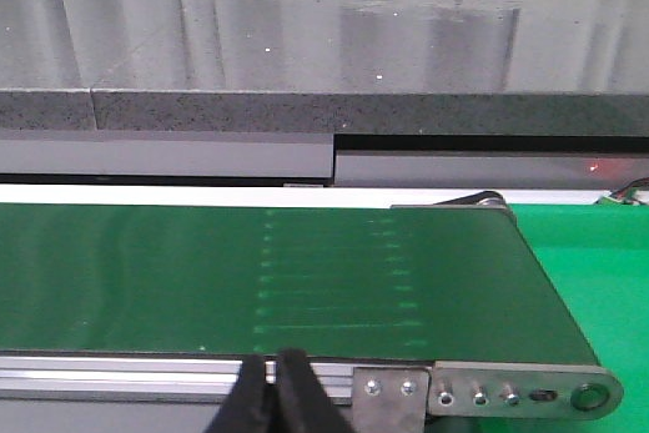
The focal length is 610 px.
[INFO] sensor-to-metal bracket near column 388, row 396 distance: 27.7 centimeters
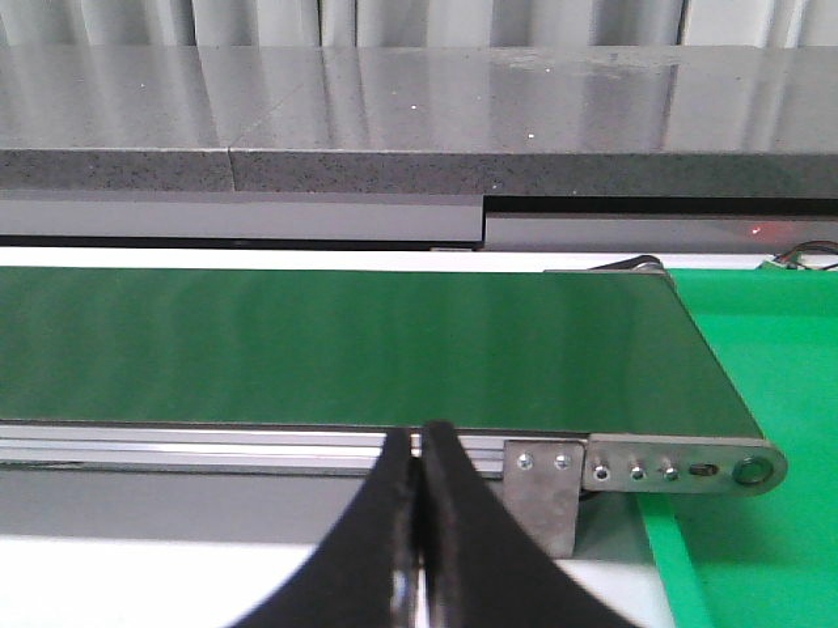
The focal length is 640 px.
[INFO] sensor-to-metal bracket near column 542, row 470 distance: 27.7 centimeters
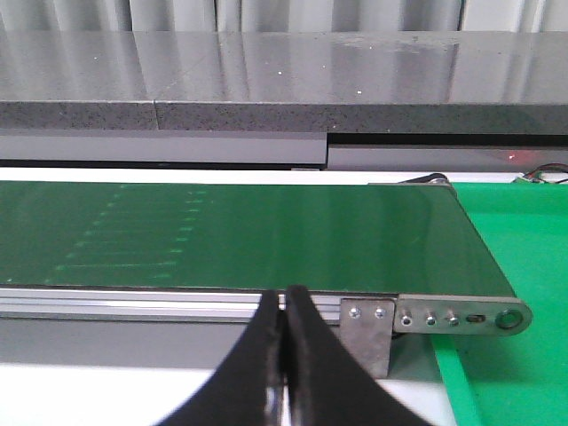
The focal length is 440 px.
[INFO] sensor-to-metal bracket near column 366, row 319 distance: 27.8 centimeters
